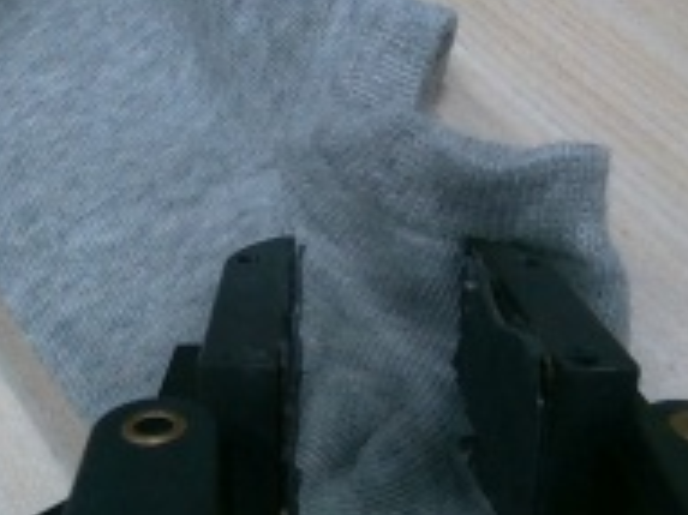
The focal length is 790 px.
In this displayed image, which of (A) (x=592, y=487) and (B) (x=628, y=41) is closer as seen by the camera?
(A) (x=592, y=487)

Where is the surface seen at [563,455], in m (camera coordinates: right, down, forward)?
(0.020, 0.018, 0.071)

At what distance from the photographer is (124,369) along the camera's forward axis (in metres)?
0.097

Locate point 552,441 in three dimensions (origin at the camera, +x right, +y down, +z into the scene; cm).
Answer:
(1.9, 1.6, 7.1)

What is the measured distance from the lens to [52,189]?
0.114 metres

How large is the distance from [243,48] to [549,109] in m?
0.054

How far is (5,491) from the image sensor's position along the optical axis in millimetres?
114

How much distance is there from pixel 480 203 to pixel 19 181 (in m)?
0.069

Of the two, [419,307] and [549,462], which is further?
[419,307]

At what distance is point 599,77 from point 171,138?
0.077 m

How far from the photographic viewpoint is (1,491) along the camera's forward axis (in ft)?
0.372

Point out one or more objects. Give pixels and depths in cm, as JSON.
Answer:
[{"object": "sock", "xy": [145, 95], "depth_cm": 12.5}]

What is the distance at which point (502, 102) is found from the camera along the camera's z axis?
140mm

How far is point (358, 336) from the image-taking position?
0.095 m

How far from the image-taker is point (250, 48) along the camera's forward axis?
0.413ft

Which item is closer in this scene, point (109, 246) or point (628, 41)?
point (109, 246)

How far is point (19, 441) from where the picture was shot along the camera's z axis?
11.7cm

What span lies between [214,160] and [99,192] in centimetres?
1.7
